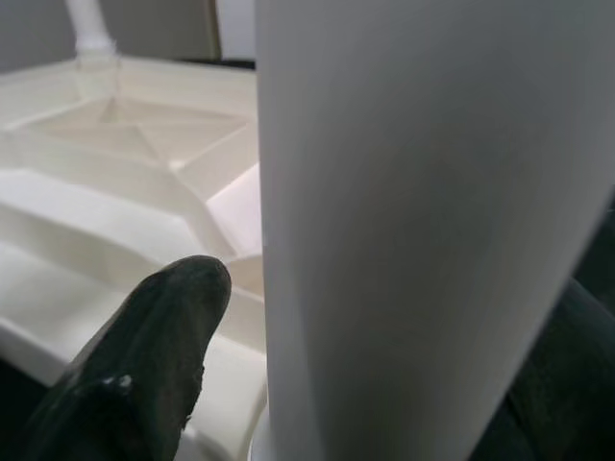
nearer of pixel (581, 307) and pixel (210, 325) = pixel (581, 307)
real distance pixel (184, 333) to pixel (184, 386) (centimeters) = 0.9
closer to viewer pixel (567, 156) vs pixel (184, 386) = pixel (567, 156)
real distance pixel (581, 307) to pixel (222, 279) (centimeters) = 6.8
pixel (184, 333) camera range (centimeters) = 6.9
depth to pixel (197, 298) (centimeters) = 7.6
